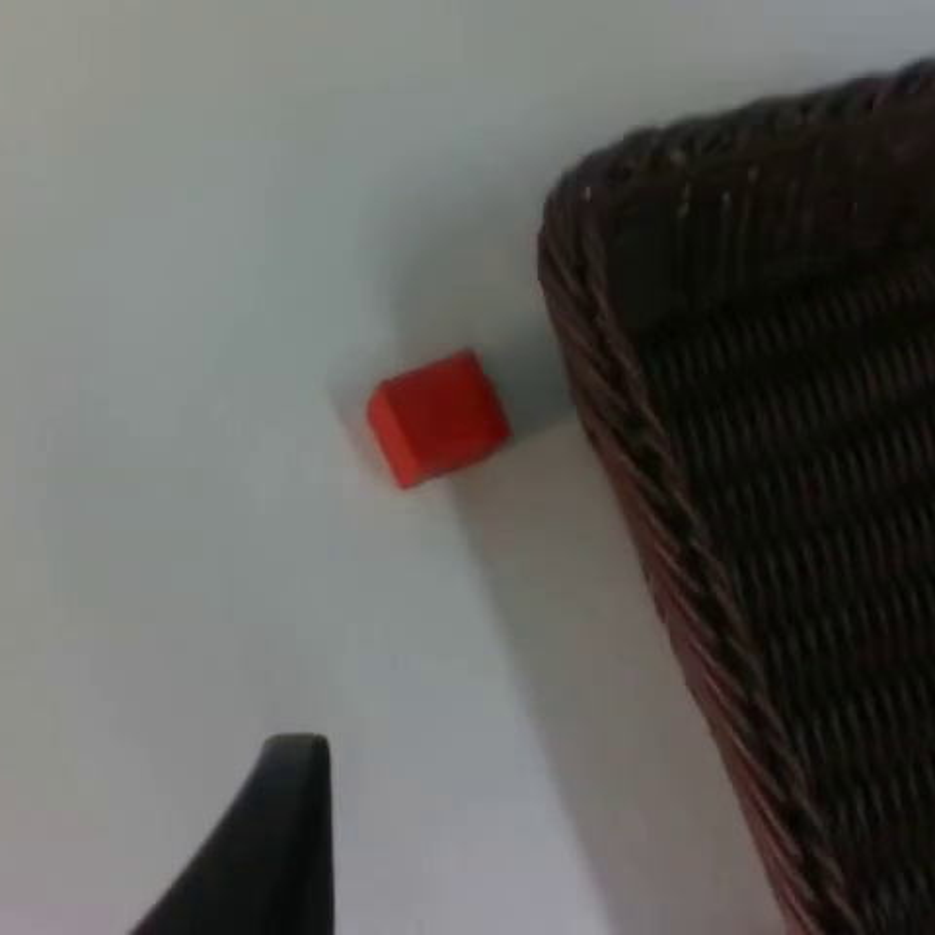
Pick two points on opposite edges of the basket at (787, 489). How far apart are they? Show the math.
Actual size ≈ 19.6 cm
Edge pixels: (759, 102), (759, 856)
Apparent size = 856 - 102 = 754 px
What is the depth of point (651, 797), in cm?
33.4
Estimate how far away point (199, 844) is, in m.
0.316
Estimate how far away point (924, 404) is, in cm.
36.2
